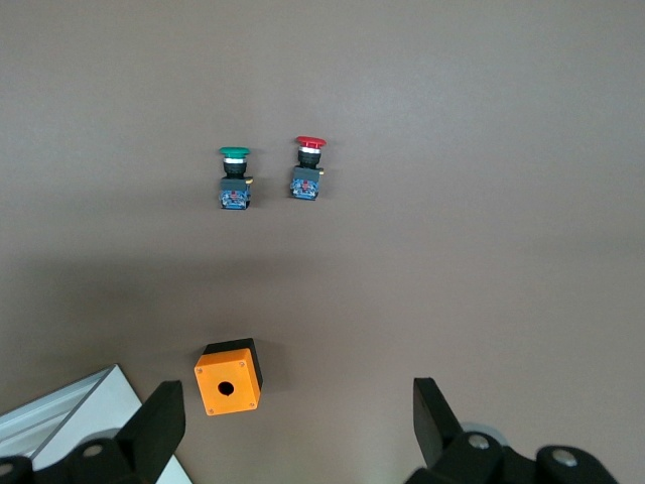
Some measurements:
Input: Is the orange block on the gripper's right or left side?
Output: Left.
Input: Estimate the straight-line distance from the gripper tips to the red-capped button. Roughly is fine.
Output: 379 mm.
